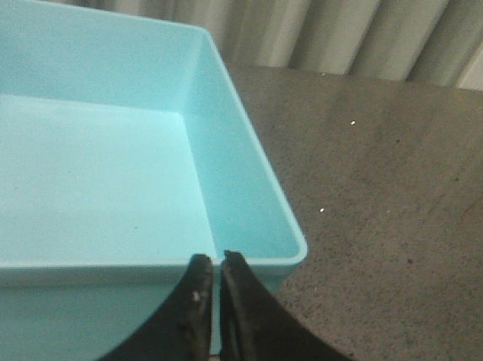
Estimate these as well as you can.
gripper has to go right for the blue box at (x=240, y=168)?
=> Yes
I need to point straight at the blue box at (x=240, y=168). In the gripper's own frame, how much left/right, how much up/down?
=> Go 2.1 centimetres right and 2.5 centimetres down.
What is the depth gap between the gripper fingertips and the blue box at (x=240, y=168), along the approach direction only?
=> Still 19.6 centimetres.
